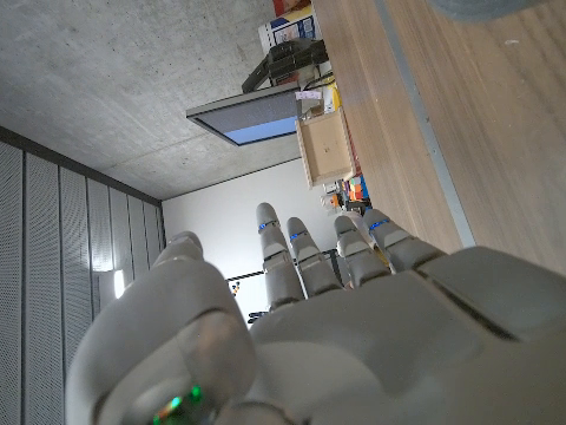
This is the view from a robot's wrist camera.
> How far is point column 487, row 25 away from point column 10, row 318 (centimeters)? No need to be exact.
Close to 170 cm.
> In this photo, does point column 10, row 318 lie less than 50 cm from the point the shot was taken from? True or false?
False.
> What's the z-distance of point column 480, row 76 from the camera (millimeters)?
Depth: 177 mm.
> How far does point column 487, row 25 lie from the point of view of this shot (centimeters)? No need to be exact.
Roughly 16 cm.
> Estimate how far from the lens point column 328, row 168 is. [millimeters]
It's roughly 634 mm from the lens.
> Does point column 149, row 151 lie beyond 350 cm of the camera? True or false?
False.
